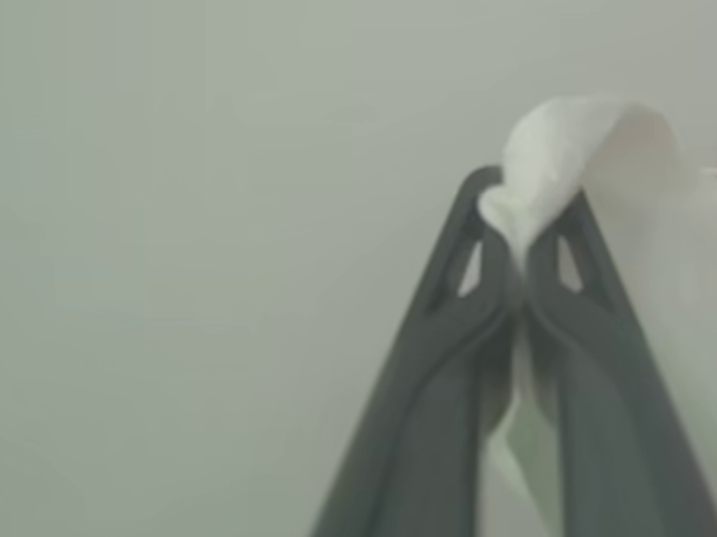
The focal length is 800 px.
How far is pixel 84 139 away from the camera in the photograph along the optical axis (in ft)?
1.322

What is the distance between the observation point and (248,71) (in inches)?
15.65

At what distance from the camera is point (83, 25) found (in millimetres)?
377

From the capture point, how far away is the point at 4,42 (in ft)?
1.238
